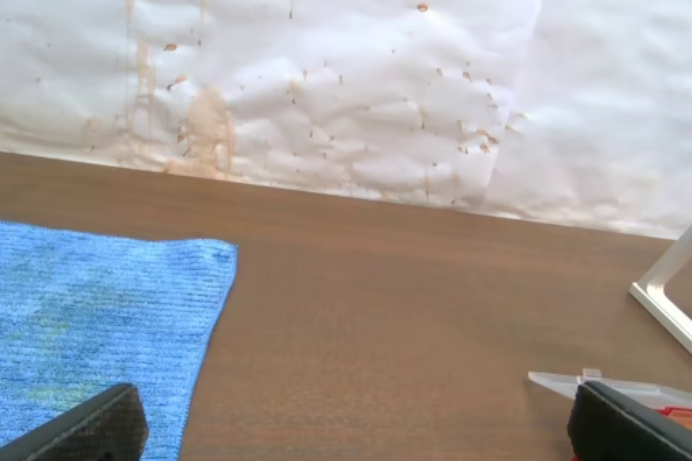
Q1. Sideways, where's the blue cloth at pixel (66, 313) compared to the fingertips in m? A rough figure will do.
A1. 0.23 m left or so.

Q2. How far ahead of your fingertips is the blue cloth, counting only the way the gripper faces in m? A rough figure will do.
A2. 0.20 m ahead.

